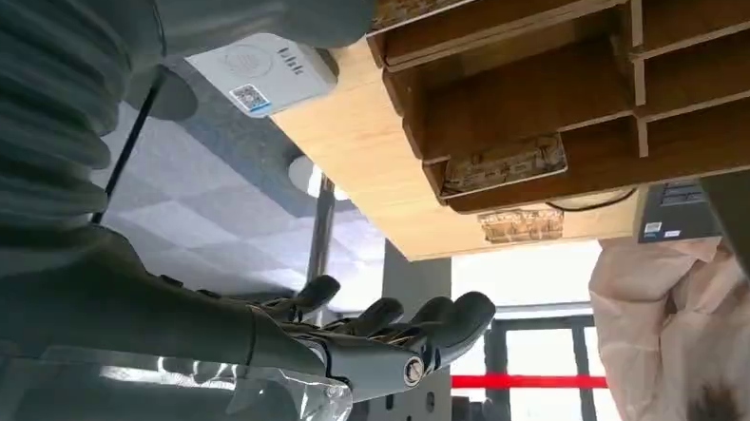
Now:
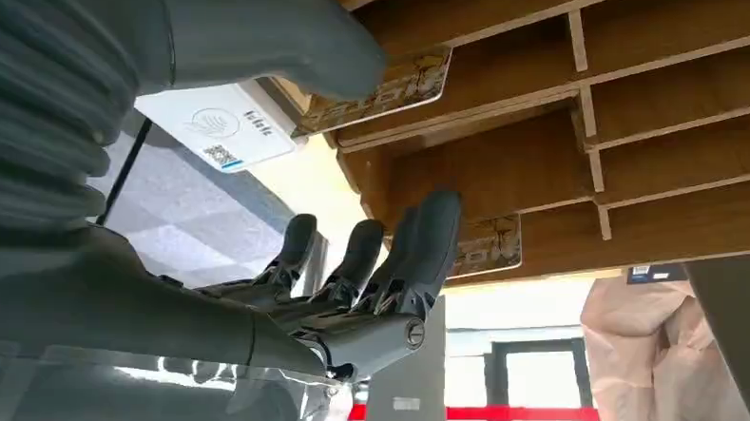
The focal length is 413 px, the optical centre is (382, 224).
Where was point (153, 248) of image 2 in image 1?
[156, 224]
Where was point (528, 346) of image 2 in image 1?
[529, 324]
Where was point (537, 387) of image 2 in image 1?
[536, 359]
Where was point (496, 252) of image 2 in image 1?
[540, 161]
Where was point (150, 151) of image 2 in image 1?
[154, 124]
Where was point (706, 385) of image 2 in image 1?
[711, 347]
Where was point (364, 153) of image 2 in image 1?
[406, 76]
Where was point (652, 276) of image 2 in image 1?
[664, 234]
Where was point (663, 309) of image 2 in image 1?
[671, 274]
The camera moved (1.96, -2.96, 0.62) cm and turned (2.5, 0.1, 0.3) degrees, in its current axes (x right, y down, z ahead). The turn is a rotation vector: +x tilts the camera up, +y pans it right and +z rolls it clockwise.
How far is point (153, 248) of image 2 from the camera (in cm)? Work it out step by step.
Match in image 1: (156, 224)
Lens distortion: small
With the camera's turn undone = (156, 224) rotated by (-2.5, -0.1, -0.3) degrees = (155, 243)
Parallax in y = 243 - 248 = -5 px, too small to triangulate
Estimated depth: about 247.5 cm
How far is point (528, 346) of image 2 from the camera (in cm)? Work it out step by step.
Match in image 1: (529, 324)
Lens distortion: small
With the camera's turn undone = (529, 324) rotated by (-2.5, -0.1, -0.3) degrees = (530, 342)
Parallax in y = 342 - 346 = -4 px, too small to triangulate
Estimated depth: about 332.9 cm
